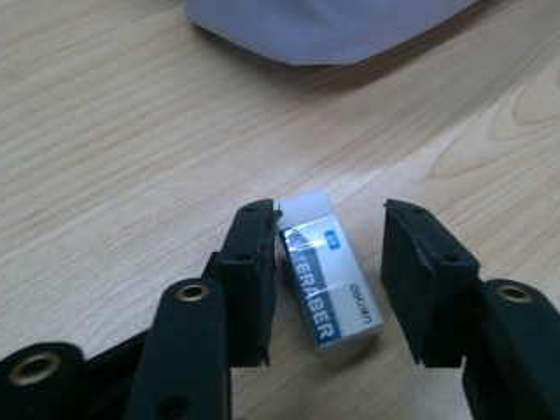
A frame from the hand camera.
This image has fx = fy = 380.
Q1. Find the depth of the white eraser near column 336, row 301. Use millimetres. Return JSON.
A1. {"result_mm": 90}

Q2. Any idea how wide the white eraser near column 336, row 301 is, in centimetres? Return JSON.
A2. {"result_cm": 1.4}

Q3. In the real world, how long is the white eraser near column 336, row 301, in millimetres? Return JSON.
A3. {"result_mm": 37}

